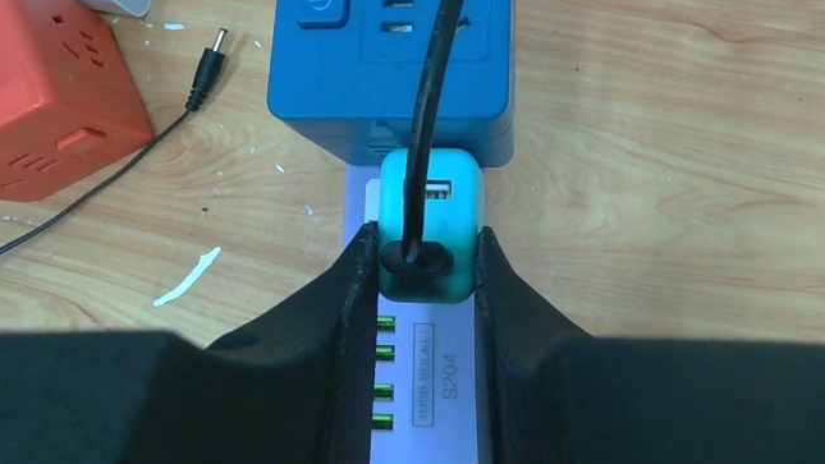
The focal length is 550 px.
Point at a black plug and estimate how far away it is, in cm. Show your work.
Location: (211, 64)
Edge pixels: (195, 110), (222, 29)
Size in pixels = √((222 − 195)² + (110 − 29)²) = 85 px
Real size ≈ 3.5 cm
Distance = focal length × real size ÷ size in pixels = 550 × 3.5 ÷ 85 = 22.6 cm
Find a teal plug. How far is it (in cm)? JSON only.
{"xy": [455, 177], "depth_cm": 14.1}
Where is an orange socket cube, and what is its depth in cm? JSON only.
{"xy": [30, 110], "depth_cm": 16.9}
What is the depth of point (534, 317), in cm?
8.8
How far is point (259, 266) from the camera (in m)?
0.22
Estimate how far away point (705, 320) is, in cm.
20.6
